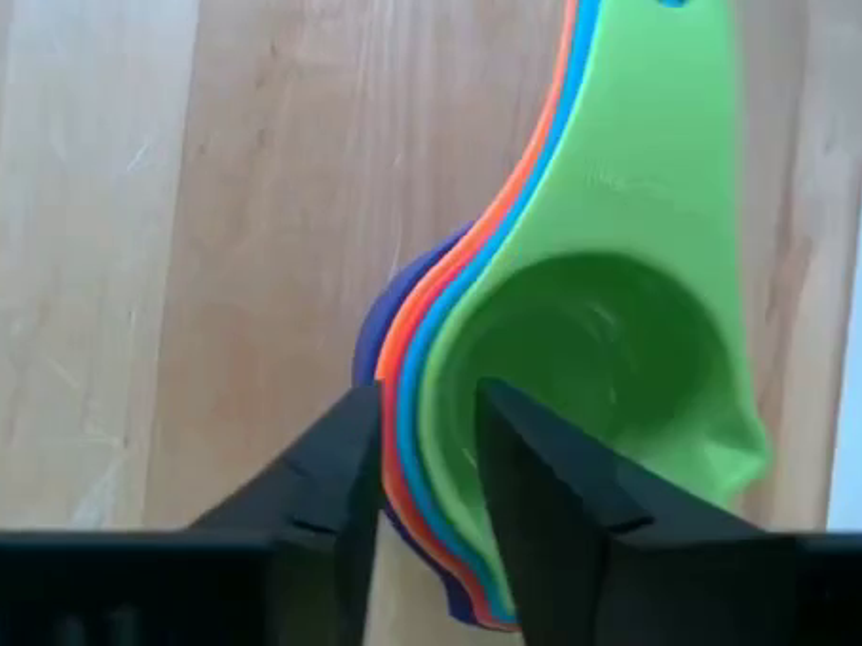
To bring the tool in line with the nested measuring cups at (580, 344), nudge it right.
